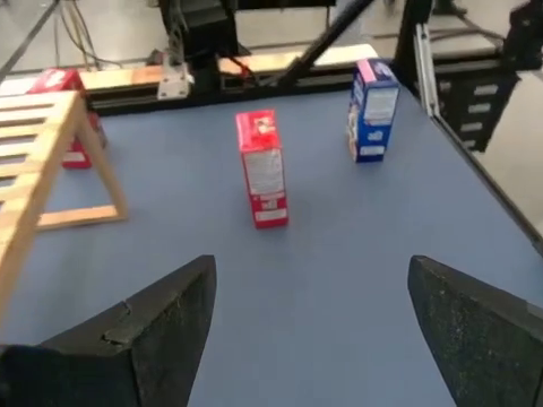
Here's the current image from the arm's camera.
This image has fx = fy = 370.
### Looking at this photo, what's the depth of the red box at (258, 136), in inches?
14.5

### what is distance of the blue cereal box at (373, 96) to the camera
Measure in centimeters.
44.7

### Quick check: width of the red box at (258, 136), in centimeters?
3.8

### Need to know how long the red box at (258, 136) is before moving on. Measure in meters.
0.133

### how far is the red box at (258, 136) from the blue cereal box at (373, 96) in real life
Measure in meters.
0.170

